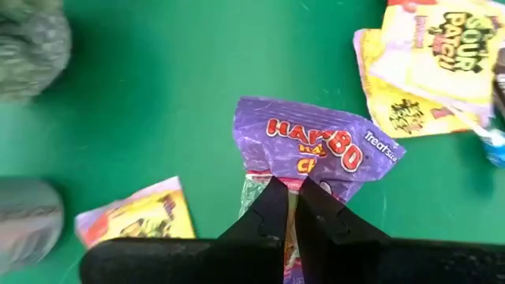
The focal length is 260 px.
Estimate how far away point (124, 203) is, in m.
0.185
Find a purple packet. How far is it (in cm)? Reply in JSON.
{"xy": [316, 150], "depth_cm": 10.1}
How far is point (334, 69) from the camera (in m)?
0.186
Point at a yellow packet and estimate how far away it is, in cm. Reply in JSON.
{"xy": [138, 213], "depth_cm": 17.5}
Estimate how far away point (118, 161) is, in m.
0.194
